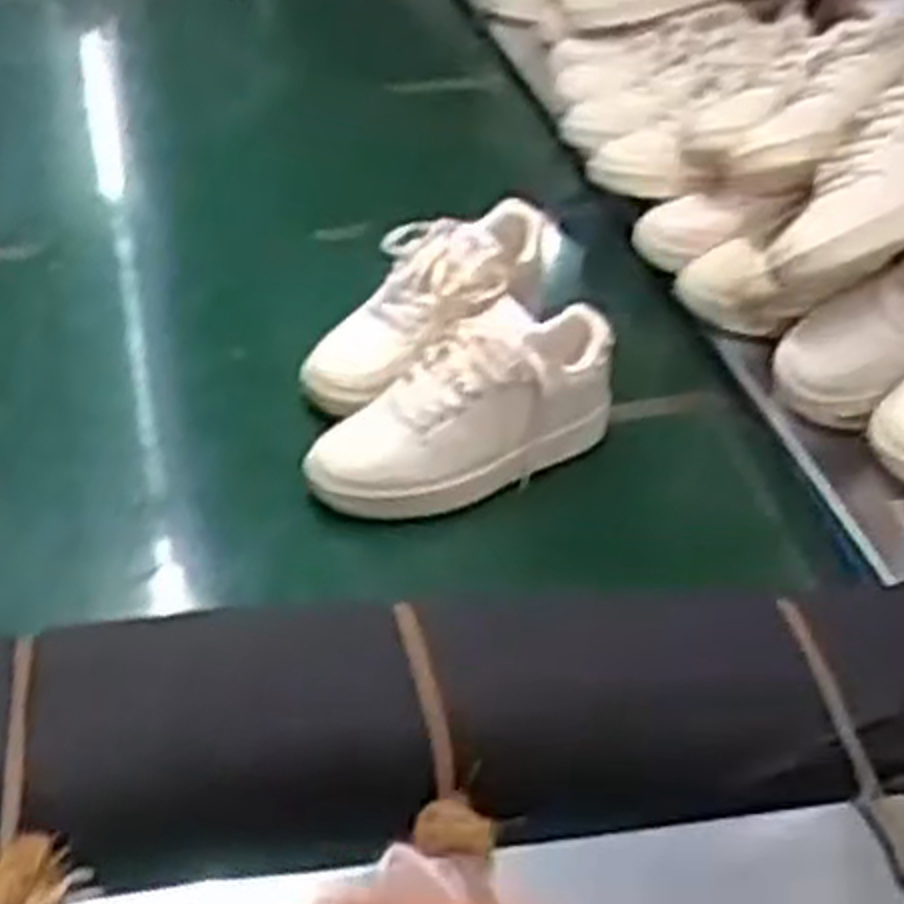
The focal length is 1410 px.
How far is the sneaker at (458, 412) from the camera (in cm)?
108.6
